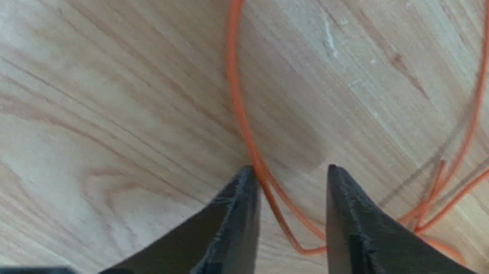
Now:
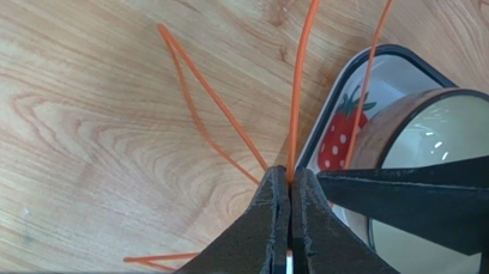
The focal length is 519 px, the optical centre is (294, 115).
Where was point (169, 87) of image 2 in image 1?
hidden
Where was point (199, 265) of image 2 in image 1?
on the gripper
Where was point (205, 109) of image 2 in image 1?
hidden
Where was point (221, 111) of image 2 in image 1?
hidden
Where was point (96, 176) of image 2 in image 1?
out of view
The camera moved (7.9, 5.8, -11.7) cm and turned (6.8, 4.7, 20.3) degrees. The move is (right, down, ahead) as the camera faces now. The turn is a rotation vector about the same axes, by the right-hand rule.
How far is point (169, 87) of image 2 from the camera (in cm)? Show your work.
In image 1: hidden, so can't triangulate
Estimated depth ≈ 28.1 cm
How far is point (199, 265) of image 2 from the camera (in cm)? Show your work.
In image 1: it moves with the camera, so can't triangulate
Estimated depth ≈ 8.1 cm
